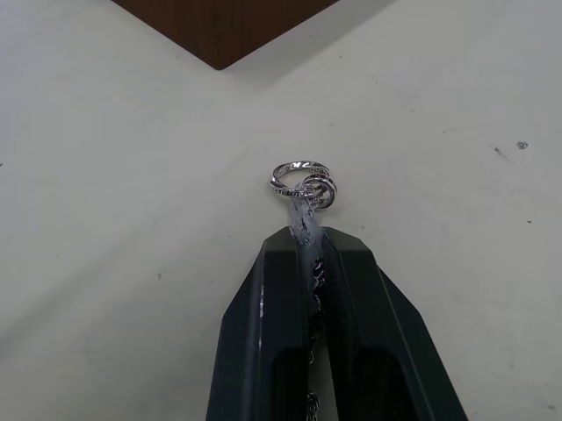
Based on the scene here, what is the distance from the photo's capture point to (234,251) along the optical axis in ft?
0.312

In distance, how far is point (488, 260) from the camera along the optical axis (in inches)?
3.82

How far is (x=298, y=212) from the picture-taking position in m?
0.102

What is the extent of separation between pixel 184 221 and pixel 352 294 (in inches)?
2.13

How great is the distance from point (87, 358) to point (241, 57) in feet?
0.394

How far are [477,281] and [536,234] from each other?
28mm

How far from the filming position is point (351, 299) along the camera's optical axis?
66 millimetres

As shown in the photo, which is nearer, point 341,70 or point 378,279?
point 378,279

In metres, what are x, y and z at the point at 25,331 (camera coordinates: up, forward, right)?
(-0.029, 0.081, -0.061)

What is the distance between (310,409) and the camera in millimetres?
72

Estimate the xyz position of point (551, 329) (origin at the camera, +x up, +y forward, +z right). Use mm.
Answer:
(-31, 88, 71)

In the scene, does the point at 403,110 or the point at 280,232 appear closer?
the point at 280,232

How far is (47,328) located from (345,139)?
3.99 inches

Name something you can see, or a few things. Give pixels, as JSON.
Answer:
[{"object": "short thin silver metal chain", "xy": [302, 188]}]

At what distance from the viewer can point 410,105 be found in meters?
0.128

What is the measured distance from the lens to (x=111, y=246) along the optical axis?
0.094 m

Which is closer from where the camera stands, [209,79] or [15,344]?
[15,344]

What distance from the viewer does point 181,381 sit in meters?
0.077
